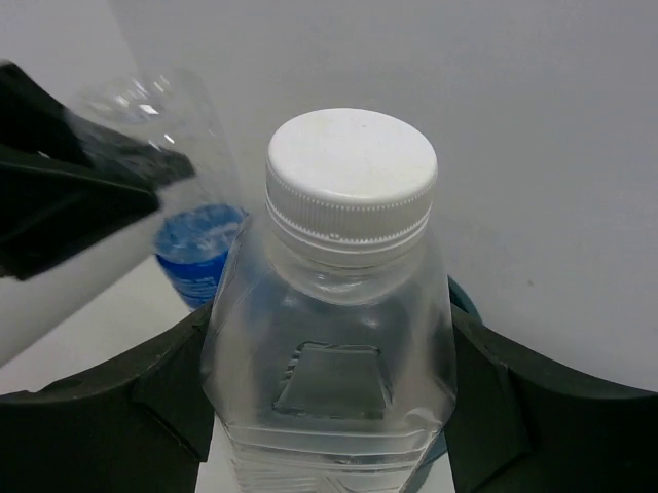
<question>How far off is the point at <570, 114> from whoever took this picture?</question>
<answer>roughly 36.7 centimetres</answer>
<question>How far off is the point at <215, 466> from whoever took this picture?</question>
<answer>roughly 52.3 centimetres</answer>
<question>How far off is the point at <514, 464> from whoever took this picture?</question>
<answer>roughly 7.8 centimetres</answer>
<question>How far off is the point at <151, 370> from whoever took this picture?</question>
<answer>roughly 8.5 centimetres</answer>
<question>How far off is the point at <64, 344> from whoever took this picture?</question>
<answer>roughly 69.6 centimetres</answer>
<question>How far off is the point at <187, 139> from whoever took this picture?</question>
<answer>roughly 20.3 centimetres</answer>
